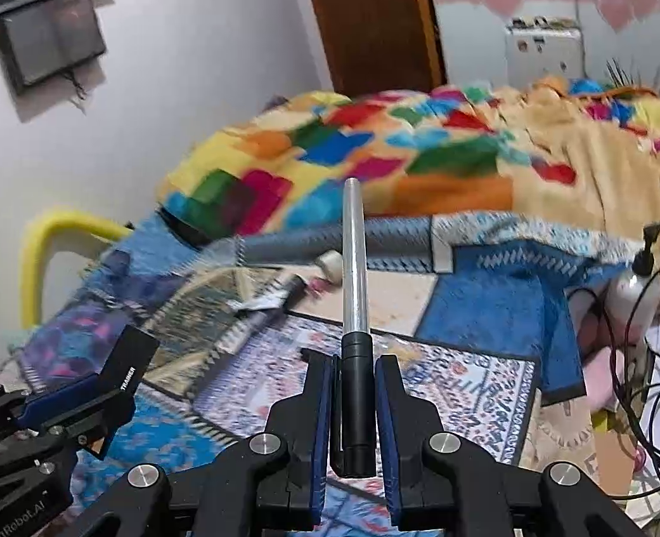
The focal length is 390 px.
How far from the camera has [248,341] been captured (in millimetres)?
456

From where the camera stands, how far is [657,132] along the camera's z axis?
685 millimetres

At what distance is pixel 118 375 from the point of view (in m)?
0.17

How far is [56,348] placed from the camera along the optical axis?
50.1cm

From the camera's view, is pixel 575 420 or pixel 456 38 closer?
pixel 575 420

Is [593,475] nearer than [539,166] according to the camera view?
Yes

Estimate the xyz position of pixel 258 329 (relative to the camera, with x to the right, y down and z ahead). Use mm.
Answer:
(-86, 73, 465)

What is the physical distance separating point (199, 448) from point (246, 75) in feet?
6.97

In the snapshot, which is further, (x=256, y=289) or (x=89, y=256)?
(x=89, y=256)

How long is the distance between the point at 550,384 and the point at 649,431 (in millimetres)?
139

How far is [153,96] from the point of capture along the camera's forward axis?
1.45 meters

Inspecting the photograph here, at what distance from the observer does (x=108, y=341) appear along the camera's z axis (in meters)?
0.50

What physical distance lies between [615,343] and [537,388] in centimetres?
16.2

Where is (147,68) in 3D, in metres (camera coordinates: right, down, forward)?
(-0.791, -0.853, 1.392)

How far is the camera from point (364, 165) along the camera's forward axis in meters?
0.72

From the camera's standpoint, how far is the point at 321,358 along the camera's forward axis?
11.6 centimetres

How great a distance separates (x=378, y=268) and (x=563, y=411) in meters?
0.34

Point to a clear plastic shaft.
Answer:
[356, 296]
